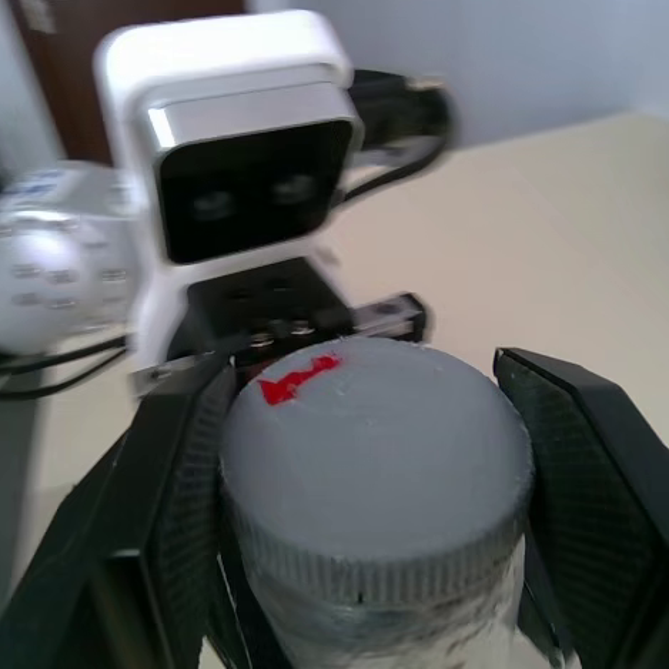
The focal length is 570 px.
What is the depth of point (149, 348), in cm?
15.4
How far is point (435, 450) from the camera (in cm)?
7.9
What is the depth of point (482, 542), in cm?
7.0
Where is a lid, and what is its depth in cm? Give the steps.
Position in the image: (374, 471)
Endpoints: (224, 470), (531, 470)
Apparent size = 531 - 224 = 307 px
Actual size ≈ 4.3 cm
Depth = focal length * actual size / apparent size = 570 * 4.3 / 307 = 8.0 cm
